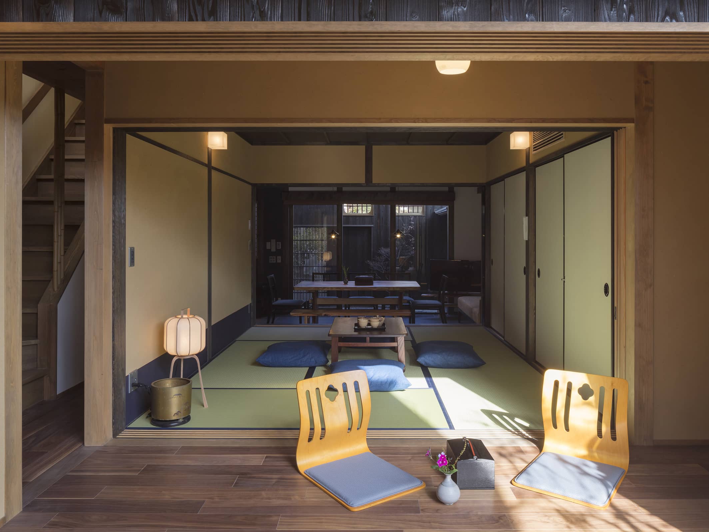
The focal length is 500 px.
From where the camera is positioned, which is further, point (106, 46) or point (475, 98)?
point (475, 98)

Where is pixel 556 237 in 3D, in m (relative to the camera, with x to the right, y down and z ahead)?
(1.81, -0.25, 4.46)

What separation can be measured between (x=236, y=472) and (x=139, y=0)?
7.41ft

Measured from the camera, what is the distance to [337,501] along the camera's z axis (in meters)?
2.36

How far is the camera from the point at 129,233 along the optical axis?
3263 millimetres

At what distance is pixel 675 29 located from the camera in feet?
4.91

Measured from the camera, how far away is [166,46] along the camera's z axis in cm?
160

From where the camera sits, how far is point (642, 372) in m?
3.04

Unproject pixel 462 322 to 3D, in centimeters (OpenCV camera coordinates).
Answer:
(169, 89, 784)

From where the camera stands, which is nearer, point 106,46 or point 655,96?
point 106,46

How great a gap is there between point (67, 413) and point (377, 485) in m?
2.51

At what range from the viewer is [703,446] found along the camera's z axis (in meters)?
3.08

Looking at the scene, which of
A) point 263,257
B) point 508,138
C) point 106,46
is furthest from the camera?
point 263,257

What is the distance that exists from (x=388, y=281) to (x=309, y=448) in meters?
5.27

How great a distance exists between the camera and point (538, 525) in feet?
7.13

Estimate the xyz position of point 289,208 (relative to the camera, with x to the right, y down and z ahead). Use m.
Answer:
(-1.22, -1.07, 9.27)

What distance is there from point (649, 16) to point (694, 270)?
82.7 inches

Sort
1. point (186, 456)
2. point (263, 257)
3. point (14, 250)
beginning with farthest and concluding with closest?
point (263, 257), point (186, 456), point (14, 250)

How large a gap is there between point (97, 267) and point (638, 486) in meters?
3.24

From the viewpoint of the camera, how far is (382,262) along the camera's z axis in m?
9.49

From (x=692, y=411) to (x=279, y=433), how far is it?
8.43 ft

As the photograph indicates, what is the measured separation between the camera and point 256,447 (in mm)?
3018

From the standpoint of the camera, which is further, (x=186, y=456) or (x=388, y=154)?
(x=388, y=154)
